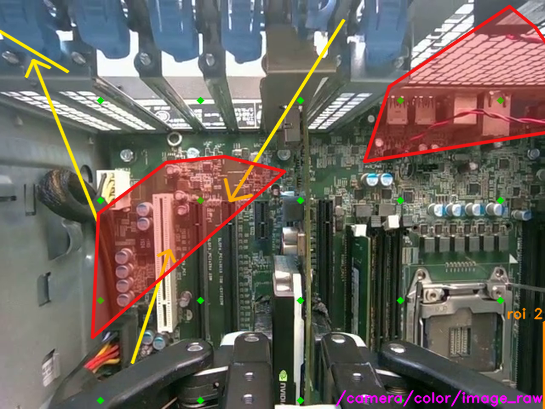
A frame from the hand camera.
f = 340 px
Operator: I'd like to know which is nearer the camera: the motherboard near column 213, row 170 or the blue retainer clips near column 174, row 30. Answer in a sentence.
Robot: Of the motherboard near column 213, row 170 and the blue retainer clips near column 174, row 30, the shallower in depth is the blue retainer clips.
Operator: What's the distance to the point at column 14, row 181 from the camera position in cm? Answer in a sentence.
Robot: Measured from the camera, the point at column 14, row 181 is 13.8 centimetres away.
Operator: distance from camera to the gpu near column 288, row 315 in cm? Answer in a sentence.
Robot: From the viewpoint of this photo, the gpu near column 288, row 315 is 12.2 centimetres away.
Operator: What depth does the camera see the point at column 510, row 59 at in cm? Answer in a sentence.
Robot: The point at column 510, row 59 lies at roughly 14.5 centimetres from the camera.
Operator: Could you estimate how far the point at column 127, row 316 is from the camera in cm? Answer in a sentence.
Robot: The camera is separated from the point at column 127, row 316 by 21.2 centimetres.
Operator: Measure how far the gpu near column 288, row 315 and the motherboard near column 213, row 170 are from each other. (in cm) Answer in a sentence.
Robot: Between the gpu near column 288, row 315 and the motherboard near column 213, row 170, the distance is 12.2 centimetres.
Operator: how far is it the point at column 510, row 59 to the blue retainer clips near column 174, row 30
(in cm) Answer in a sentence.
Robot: Between the point at column 510, row 59 and the blue retainer clips near column 174, row 30, the distance is 14.2 centimetres.
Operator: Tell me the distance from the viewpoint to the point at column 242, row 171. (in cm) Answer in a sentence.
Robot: Seen from the camera, the point at column 242, row 171 lies at a depth of 21.7 centimetres.
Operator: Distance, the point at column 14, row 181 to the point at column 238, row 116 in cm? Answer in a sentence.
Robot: The point at column 238, row 116 lies at a distance from the point at column 14, row 181 of about 12.5 centimetres.
